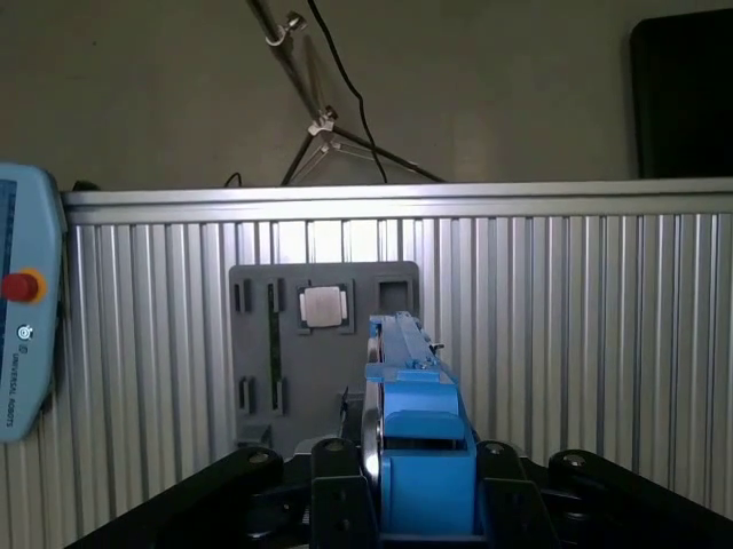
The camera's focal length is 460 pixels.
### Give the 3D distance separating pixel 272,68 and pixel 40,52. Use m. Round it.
Just about 0.68m.

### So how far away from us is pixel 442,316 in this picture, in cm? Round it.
About 49cm.

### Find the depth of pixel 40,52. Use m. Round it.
The camera is 1.31m from pixel 40,52.

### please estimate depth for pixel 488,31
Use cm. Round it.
The depth is 128cm.

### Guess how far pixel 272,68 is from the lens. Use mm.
Approximately 1290mm.

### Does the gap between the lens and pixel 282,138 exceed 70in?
nope

